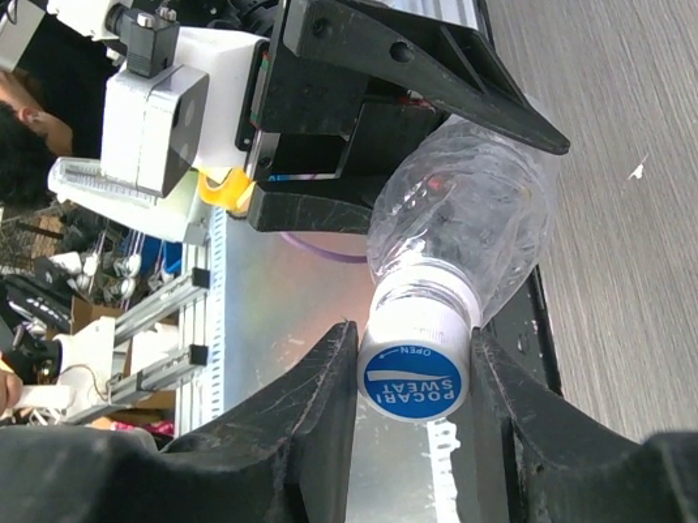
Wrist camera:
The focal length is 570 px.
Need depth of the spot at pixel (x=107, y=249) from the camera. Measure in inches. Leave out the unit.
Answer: 101.0
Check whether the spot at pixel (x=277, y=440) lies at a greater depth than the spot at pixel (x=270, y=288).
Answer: No
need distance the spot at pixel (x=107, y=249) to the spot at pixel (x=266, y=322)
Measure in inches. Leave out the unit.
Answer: 80.7
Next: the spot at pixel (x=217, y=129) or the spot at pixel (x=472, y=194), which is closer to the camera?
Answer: spot at pixel (x=472, y=194)
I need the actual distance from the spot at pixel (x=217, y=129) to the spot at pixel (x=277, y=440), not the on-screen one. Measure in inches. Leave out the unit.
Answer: 7.7
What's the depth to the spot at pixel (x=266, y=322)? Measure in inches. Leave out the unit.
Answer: 29.0
